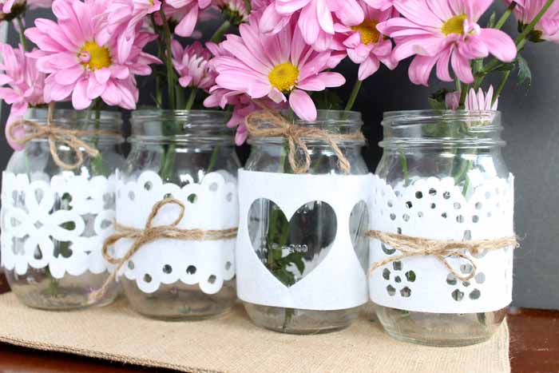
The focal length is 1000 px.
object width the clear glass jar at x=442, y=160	2.8in
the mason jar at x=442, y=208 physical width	3.1in
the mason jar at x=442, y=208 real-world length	5.2in
